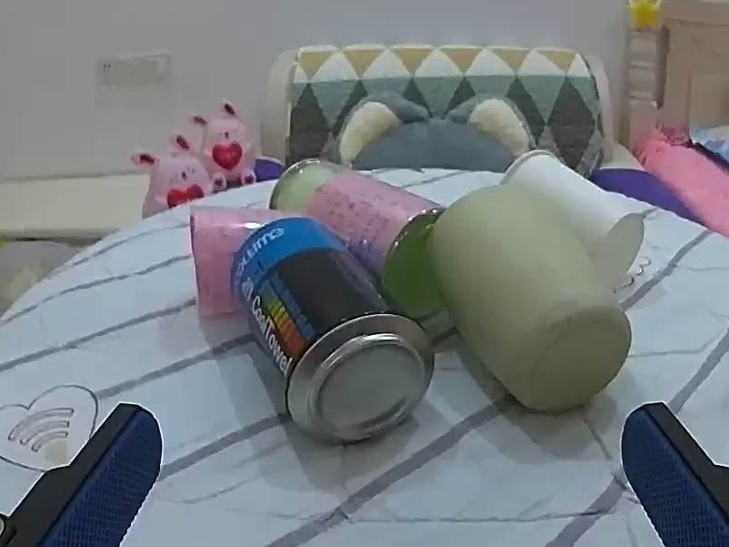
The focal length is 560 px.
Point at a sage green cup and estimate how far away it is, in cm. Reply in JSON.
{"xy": [524, 290], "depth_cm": 23.3}
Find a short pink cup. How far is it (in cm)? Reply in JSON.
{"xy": [215, 228], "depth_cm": 29.8}
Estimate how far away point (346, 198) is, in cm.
33.6
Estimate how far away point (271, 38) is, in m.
1.304
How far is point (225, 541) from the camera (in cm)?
17.5
